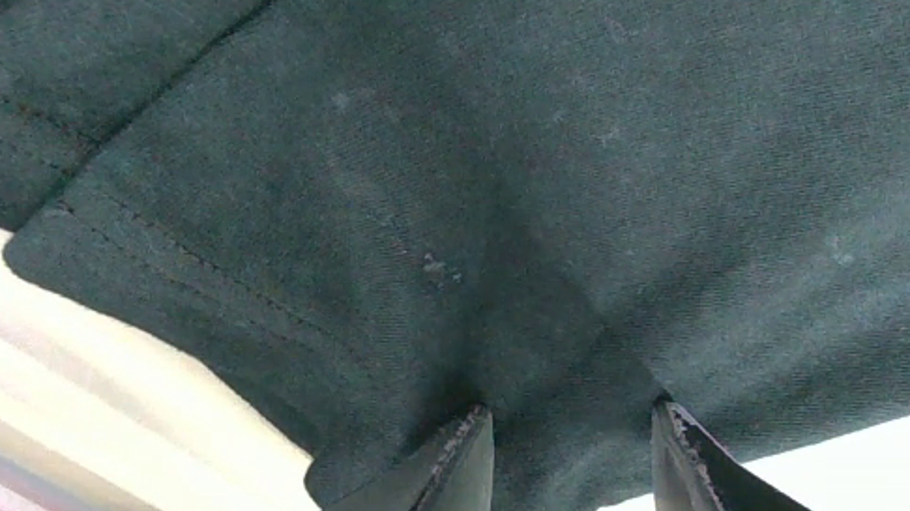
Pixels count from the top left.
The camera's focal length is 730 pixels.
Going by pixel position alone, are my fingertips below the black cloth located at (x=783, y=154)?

yes

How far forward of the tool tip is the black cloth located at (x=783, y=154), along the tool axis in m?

approx. 0.010 m

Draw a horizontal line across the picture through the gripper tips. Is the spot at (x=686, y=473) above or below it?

below

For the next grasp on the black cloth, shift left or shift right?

right

